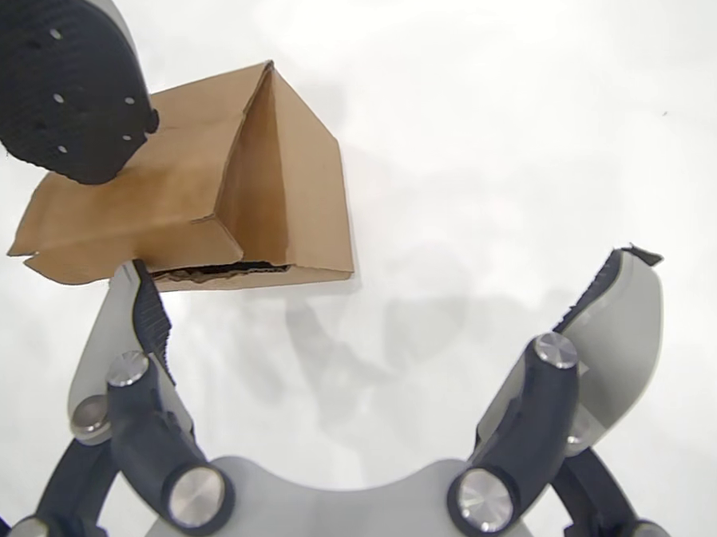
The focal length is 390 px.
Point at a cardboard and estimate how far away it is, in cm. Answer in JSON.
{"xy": [264, 155], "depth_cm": 13.7}
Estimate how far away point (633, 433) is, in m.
0.172
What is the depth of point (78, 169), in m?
0.121
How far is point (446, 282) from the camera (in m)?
0.204
